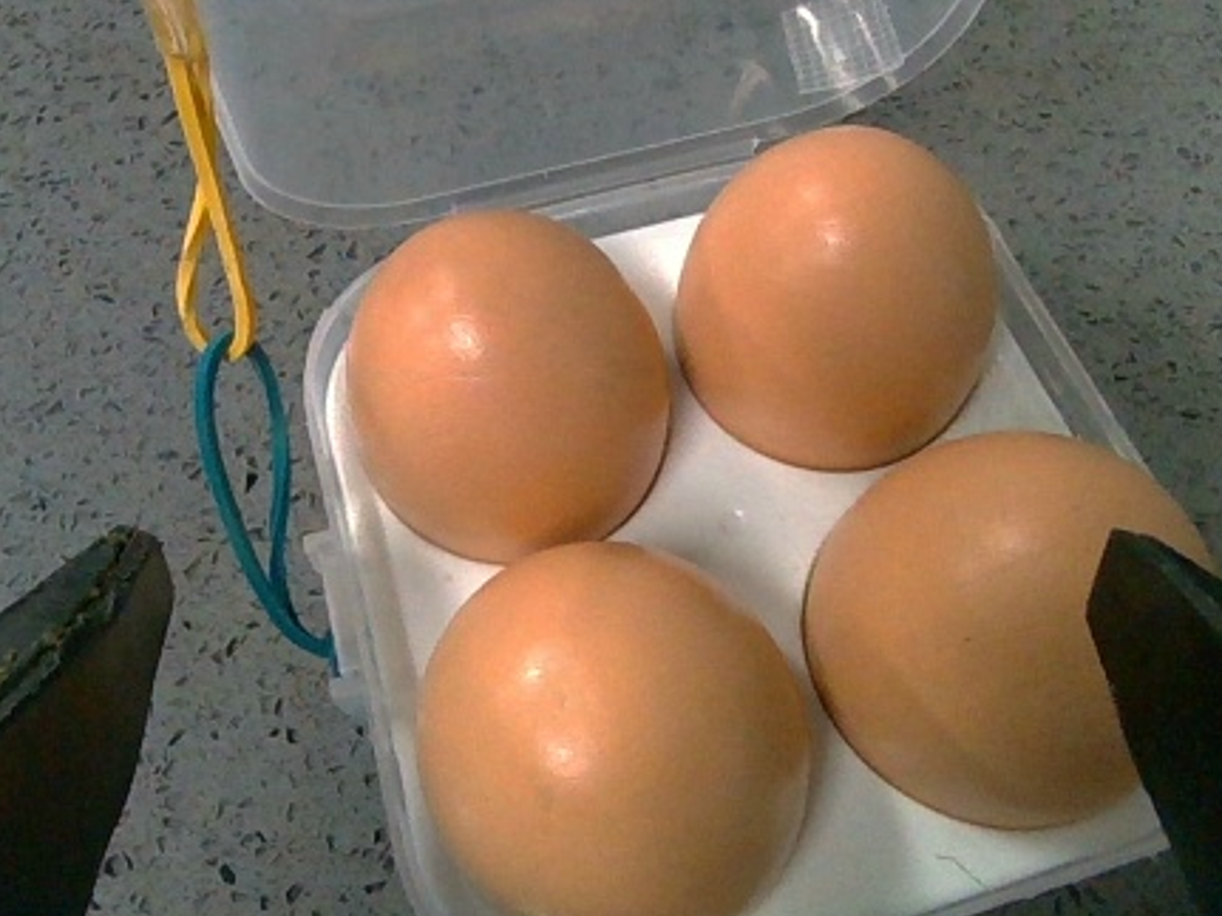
the egg at [613, 735] est. width ... 4.0 centimeters
camera range to the egg at [613, 735] ... 10.5 centimeters
